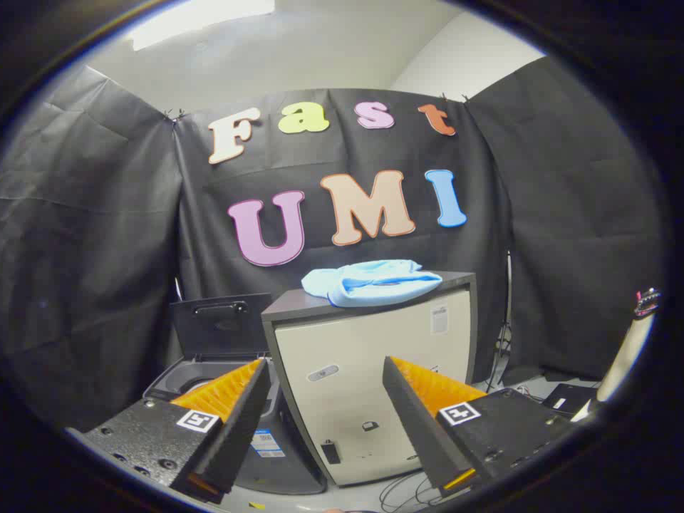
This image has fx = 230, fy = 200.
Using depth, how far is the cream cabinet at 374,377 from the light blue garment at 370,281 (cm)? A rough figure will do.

roughly 20 cm

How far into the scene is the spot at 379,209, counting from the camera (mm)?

roughly 854 mm

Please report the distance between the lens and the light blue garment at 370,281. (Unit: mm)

roughly 370 mm

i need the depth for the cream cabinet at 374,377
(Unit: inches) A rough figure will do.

roughly 14 in

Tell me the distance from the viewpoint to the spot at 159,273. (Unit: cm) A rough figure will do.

roughly 63 cm

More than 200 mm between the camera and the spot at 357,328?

yes

